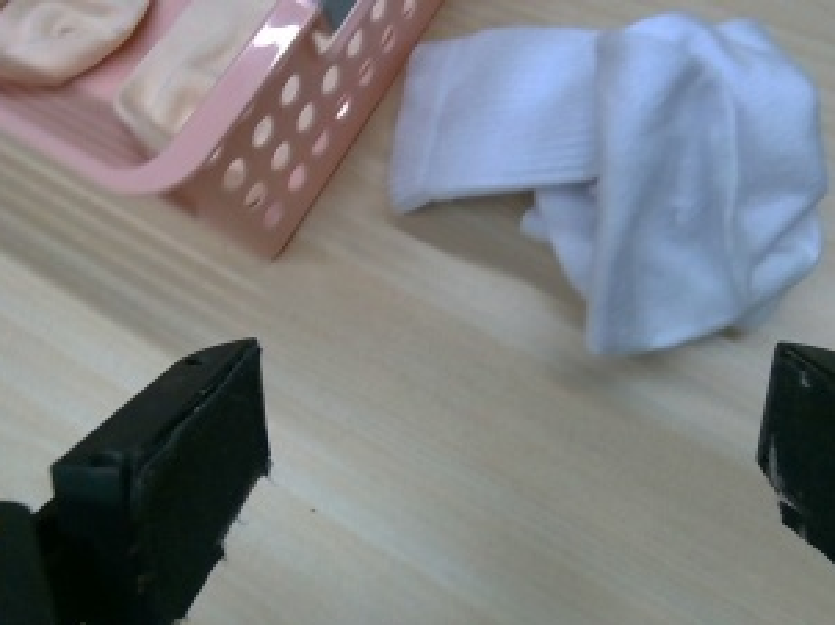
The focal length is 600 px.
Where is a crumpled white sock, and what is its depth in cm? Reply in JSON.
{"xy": [662, 167], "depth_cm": 16.5}
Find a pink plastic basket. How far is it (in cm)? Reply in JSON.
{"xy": [288, 131], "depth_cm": 18.4}
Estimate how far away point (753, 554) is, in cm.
18.6
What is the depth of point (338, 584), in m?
0.197
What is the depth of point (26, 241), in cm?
23.5
